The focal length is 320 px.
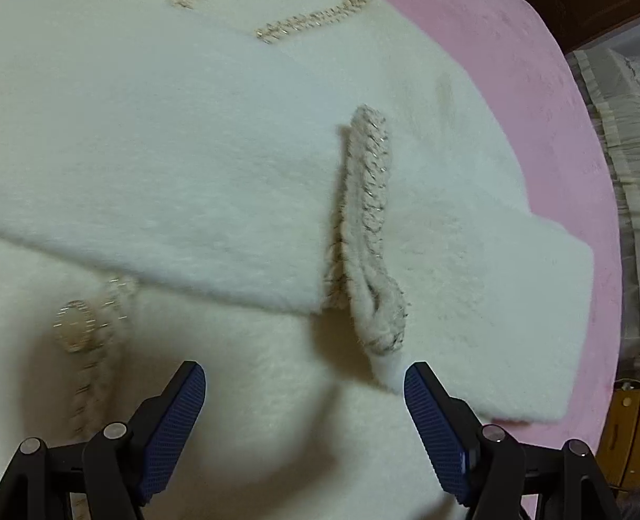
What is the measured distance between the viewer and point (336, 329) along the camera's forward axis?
13.4 cm

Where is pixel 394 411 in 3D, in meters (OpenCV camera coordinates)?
(0.035, 0.068, 0.134)

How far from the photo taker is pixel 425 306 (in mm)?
150

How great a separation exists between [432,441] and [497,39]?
0.495m

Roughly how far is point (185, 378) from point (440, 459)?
79 millimetres

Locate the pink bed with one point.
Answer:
(581, 148)

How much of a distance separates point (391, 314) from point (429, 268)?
46 mm

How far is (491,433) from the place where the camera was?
0.221 ft

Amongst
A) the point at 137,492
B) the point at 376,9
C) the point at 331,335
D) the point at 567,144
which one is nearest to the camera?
the point at 137,492

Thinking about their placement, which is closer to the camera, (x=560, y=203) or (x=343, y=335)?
(x=343, y=335)

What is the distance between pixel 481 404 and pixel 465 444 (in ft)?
0.371

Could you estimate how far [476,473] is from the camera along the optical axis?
5.8 centimetres

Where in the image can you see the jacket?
(198,148)

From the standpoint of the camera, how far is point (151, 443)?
62 mm

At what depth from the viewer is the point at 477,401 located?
0.154 metres

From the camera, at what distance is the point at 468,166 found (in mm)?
197

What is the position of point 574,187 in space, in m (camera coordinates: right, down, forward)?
(0.298, -0.091, 0.289)

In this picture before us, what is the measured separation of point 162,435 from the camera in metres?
0.068

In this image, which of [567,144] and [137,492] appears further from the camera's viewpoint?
[567,144]
